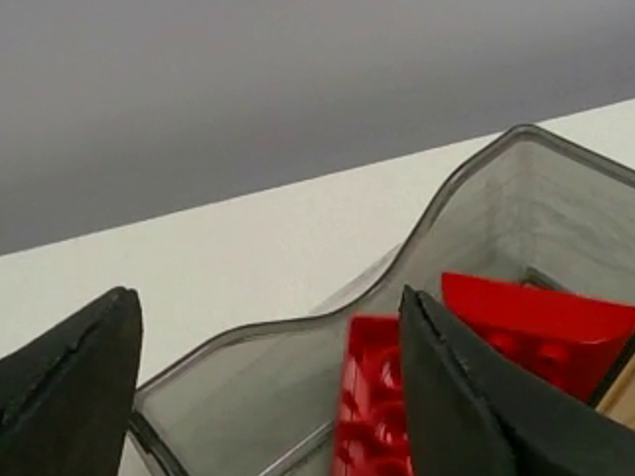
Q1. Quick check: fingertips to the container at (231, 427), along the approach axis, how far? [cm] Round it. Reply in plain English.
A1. Close to 2 centimeters.

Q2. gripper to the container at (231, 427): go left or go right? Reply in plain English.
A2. Left, as far as I can tell.

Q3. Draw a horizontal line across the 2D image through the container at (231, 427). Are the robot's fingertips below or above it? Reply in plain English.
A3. In the 2D image, the robot's fingertips are above the container at (231, 427).

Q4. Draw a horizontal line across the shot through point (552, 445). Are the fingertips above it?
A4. Yes.

